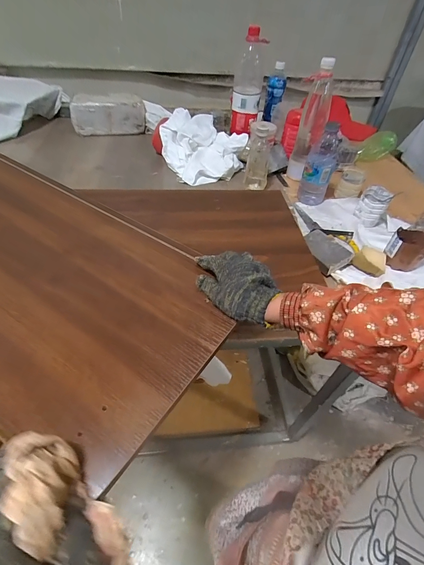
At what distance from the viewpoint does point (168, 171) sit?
0.82 metres

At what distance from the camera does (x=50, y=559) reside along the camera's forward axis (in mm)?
218

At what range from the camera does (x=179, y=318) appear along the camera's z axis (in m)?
0.40

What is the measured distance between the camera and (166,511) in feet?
3.16

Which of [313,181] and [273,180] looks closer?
[313,181]

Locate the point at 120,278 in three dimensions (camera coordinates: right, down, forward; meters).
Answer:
(-0.141, -0.007, 0.443)

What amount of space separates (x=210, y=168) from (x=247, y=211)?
26.7 centimetres

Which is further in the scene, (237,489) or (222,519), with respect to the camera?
(237,489)

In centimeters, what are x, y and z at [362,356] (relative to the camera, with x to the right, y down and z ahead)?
(17.2, 8.5, 32.8)

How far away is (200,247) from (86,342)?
0.805 ft

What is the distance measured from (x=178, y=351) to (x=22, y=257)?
0.30 m

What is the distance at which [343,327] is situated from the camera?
1.060ft

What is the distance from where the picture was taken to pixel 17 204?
0.56m

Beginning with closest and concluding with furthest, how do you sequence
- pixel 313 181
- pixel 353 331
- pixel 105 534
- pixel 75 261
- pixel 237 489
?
1. pixel 105 534
2. pixel 353 331
3. pixel 75 261
4. pixel 313 181
5. pixel 237 489

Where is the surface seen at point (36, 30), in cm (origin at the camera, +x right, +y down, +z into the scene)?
(-71.0, -102.2, 116.4)

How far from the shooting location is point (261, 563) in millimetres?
343

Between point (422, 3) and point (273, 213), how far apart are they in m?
1.24

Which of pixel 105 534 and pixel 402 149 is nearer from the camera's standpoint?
pixel 105 534

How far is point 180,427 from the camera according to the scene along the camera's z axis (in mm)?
1105

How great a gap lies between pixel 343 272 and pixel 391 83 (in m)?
1.13

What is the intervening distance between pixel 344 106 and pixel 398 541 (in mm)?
1228

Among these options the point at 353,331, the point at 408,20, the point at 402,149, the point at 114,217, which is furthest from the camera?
the point at 402,149

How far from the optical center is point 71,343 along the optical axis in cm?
36.1
